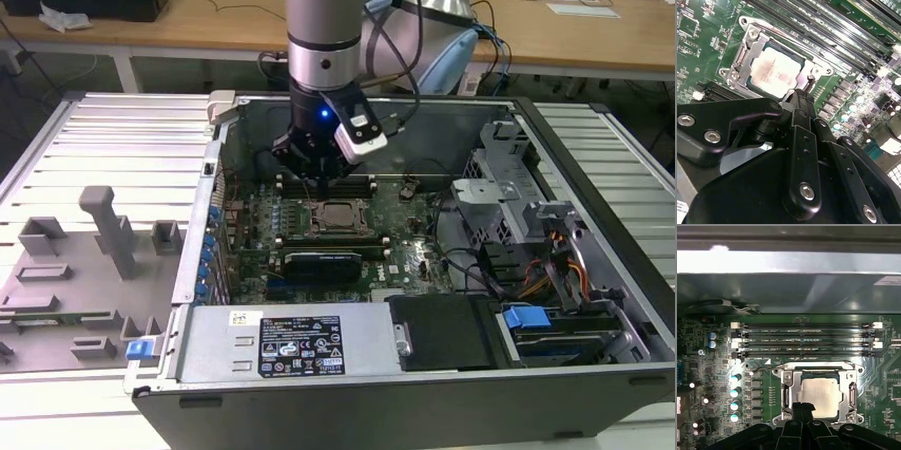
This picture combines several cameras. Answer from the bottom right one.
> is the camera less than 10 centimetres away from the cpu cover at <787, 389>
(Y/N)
N
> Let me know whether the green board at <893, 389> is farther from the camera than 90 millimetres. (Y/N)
Y
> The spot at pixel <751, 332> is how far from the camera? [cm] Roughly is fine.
approximately 20 centimetres
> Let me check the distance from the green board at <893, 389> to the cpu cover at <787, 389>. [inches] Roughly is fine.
approximately 5 inches
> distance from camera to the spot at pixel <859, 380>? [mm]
approximately 207 millimetres
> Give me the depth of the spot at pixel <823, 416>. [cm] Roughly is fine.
approximately 20 centimetres
